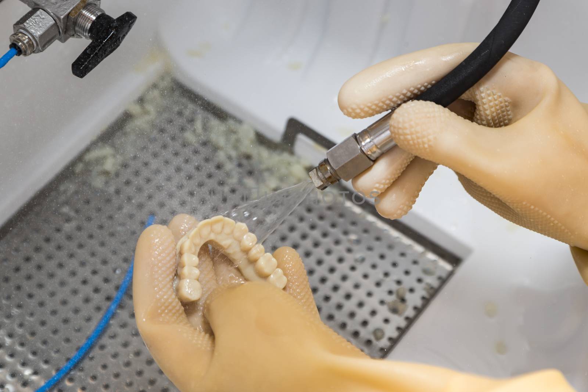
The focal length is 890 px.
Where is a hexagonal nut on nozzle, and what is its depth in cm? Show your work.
Pixel: (348, 158)
Opposite edges: (334, 146), (361, 171)
Size in pixels = √((361 − 334)² + (171 − 146)²) = 37 px
Physical size ≈ 2.1 cm
Depth = focal length × physical size / size in pixels = 890 × 2.1 / 37 = 50.5 cm
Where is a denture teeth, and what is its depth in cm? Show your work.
Pixel: (232, 248)
Opposite edges: (179, 258), (270, 254)
Size in pixels = √((270 − 179)² + (258 − 254)²) = 91 px
Physical size ≈ 5.7 cm
Depth = focal length × physical size / size in pixels = 890 × 5.7 / 91 = 55.7 cm
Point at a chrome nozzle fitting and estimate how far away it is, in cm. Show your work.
Pixel: (353, 154)
Opposite edges: (313, 183), (393, 111)
Size in pixels = √((393 − 313)² + (183 − 111)²) = 108 px
Physical size ≈ 6.1 cm
Depth = focal length × physical size / size in pixels = 890 × 6.1 / 108 = 50.3 cm
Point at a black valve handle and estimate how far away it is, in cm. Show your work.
Pixel: (103, 41)
Opposite edges: (75, 74), (128, 12)
Size in pixels = √((128 − 75)² + (74 − 12)²) = 82 px
Physical size ≈ 5.2 cm
Depth = focal length × physical size / size in pixels = 890 × 5.2 / 82 = 56.4 cm
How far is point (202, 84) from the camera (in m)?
0.706
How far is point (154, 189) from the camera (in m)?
0.660
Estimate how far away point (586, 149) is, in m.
0.502
